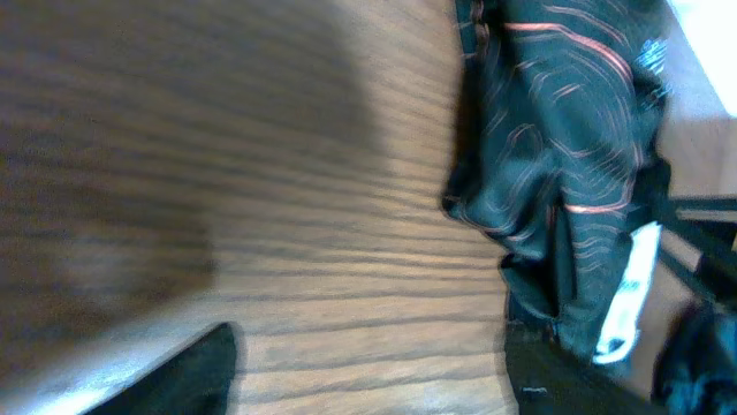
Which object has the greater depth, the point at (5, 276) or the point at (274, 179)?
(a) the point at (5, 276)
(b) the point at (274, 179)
(b) the point at (274, 179)
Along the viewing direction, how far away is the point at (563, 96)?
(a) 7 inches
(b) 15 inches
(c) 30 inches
(a) 7 inches
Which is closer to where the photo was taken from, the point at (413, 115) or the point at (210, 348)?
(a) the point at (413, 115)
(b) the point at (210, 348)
(b) the point at (210, 348)
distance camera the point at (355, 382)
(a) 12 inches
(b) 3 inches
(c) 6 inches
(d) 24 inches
(c) 6 inches
